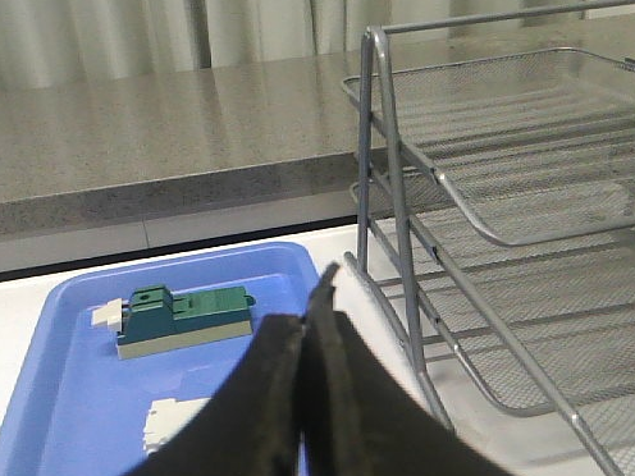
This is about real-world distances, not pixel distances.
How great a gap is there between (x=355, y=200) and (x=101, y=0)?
73.4 cm

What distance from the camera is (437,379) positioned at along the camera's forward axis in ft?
1.678

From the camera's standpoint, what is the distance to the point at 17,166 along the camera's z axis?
2.538 ft

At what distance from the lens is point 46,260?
2.349 ft

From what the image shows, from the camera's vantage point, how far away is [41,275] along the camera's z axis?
0.712 m

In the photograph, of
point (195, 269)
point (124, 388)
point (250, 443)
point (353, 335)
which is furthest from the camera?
point (195, 269)

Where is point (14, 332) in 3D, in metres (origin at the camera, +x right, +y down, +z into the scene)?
(-0.295, 0.091, 0.615)

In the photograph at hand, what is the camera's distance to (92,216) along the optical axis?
69.8 centimetres

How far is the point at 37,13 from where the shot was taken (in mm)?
1128

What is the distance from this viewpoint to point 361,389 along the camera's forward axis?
0.288 ft

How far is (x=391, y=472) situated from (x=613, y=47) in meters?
1.135

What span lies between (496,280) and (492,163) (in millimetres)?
124

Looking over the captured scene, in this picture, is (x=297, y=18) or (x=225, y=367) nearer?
(x=225, y=367)

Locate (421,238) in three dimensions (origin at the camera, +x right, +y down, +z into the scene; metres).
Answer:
(0.074, 0.000, 0.450)

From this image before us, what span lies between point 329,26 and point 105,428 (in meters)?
0.960

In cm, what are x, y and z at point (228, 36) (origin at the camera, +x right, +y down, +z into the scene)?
(-17.6, -39.8, 122.0)

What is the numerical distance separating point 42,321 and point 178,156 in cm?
26.7

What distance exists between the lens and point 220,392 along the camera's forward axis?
0.090 metres

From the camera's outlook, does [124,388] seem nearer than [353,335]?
No

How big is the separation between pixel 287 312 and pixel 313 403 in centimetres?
50.6

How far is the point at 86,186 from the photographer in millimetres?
694

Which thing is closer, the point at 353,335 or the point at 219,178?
the point at 353,335

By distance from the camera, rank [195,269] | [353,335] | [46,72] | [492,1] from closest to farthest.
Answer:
[353,335]
[195,269]
[46,72]
[492,1]
